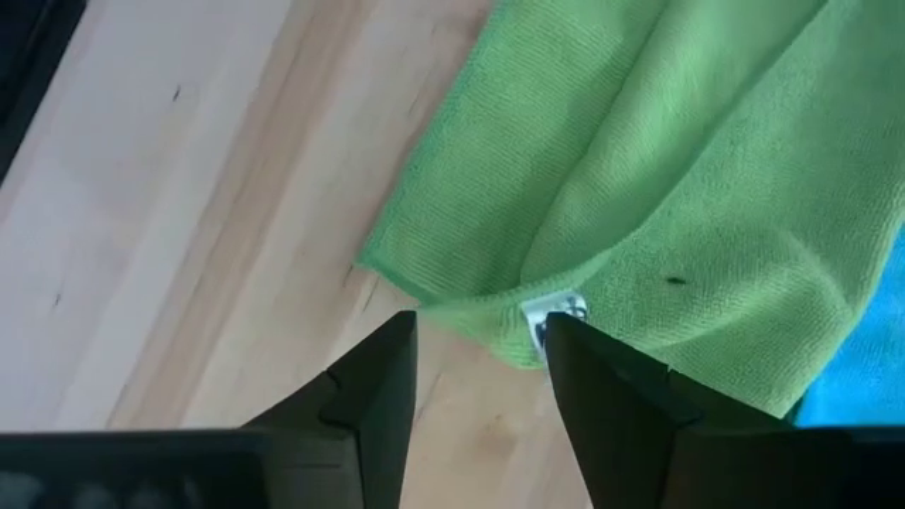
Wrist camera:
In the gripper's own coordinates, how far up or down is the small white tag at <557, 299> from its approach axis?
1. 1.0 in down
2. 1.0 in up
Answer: 1.
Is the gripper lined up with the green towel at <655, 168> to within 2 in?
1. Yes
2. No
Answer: 2.
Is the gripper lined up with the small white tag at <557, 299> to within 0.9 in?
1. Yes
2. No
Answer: 2.
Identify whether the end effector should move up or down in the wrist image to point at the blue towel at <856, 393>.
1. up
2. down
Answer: 2.
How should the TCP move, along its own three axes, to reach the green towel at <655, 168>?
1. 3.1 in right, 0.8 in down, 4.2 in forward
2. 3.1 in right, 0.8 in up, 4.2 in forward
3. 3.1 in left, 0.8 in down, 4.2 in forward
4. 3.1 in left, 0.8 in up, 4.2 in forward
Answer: 2.
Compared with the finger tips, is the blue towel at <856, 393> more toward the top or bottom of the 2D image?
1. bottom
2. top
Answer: 1.
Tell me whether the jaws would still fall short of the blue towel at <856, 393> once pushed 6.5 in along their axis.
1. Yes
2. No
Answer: 2.
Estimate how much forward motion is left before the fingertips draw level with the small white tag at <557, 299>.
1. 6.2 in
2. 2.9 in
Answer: 2.
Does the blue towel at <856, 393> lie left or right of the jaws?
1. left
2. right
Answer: 2.
